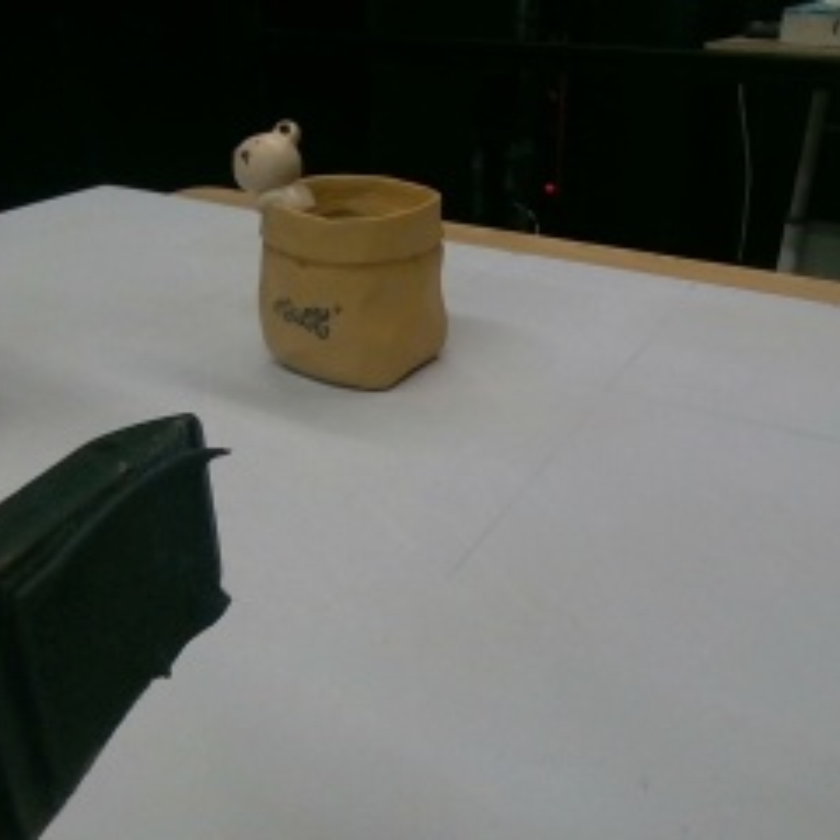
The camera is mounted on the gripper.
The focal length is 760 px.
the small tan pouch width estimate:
77 mm
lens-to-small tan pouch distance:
307 mm
